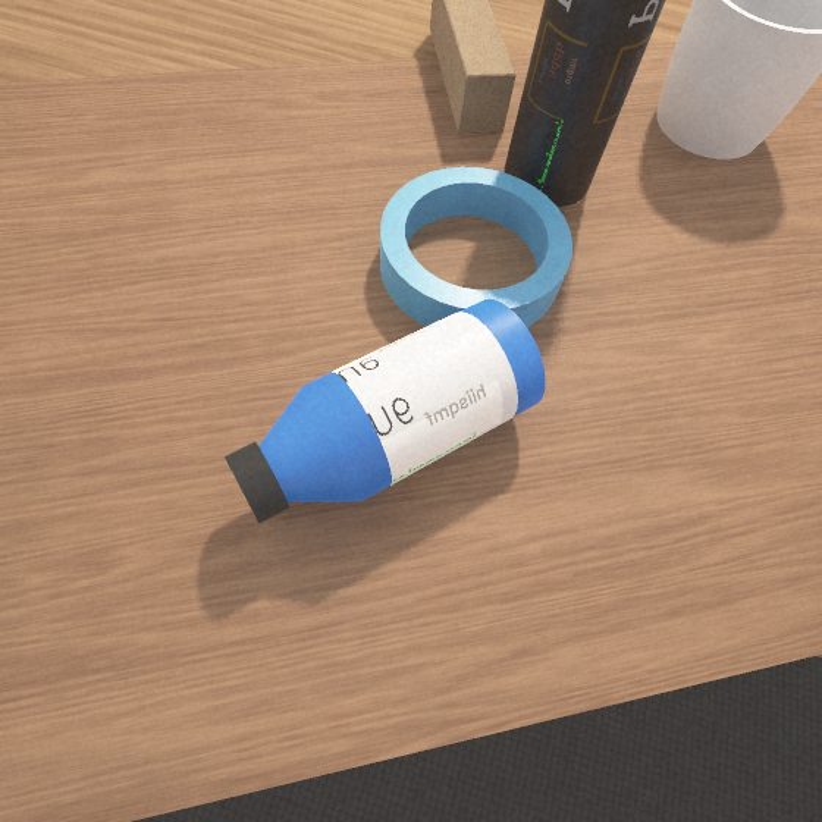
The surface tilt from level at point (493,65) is 0°.
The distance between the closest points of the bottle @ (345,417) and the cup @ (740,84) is 22 cm.
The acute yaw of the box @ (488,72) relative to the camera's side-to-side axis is 82°.
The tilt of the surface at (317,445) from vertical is 57°.
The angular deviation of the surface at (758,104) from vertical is 5°.
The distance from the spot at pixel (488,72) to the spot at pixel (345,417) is 25 cm.
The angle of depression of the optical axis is 62°.
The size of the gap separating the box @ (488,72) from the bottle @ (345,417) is 16 cm.
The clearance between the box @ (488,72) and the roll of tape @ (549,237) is 6 cm.
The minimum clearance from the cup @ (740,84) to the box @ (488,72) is 10 cm.
